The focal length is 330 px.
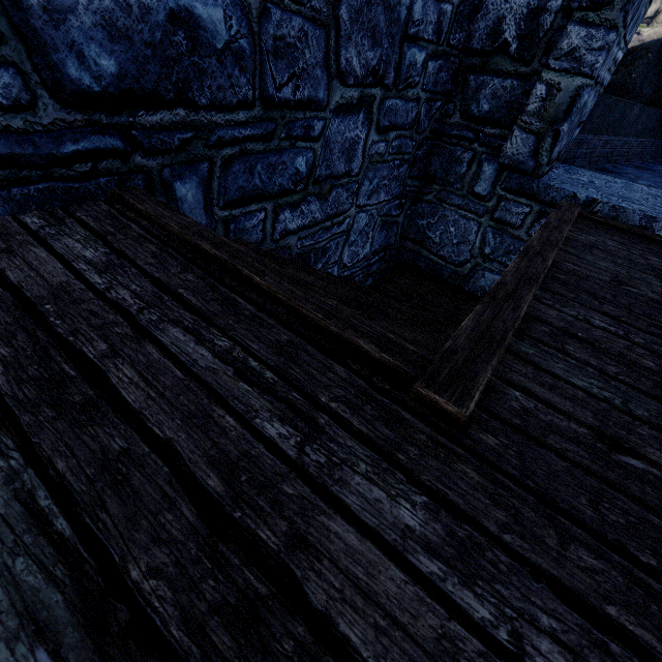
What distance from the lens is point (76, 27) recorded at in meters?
1.47

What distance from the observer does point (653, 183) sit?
5.98 m

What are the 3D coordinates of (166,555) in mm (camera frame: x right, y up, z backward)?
(-323, -441, -649)

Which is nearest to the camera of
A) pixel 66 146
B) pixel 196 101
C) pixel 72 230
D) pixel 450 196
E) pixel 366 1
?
pixel 72 230

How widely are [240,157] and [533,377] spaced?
7.84 ft

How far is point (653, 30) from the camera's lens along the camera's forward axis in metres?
52.6

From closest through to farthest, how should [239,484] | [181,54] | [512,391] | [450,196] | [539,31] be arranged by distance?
[239,484]
[512,391]
[181,54]
[539,31]
[450,196]

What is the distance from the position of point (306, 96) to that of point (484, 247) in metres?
3.51

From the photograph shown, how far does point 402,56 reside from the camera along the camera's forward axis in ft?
11.1

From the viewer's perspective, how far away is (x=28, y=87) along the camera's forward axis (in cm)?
145

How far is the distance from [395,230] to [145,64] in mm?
4228

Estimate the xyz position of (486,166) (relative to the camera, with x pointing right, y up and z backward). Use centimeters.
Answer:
(214, 227, -455)

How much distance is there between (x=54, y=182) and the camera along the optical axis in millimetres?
1682

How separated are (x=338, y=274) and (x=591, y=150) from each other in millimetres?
5294

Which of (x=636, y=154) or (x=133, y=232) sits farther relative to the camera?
(x=636, y=154)

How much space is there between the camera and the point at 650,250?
2672 millimetres

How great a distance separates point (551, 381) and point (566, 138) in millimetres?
4557

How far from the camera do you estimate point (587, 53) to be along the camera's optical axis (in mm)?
3375

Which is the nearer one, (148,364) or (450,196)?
(148,364)

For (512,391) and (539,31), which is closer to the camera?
(512,391)

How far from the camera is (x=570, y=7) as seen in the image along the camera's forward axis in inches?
137

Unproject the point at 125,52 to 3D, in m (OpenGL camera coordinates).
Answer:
(-1.02, 1.39, -1.65)

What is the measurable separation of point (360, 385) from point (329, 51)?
2865 mm
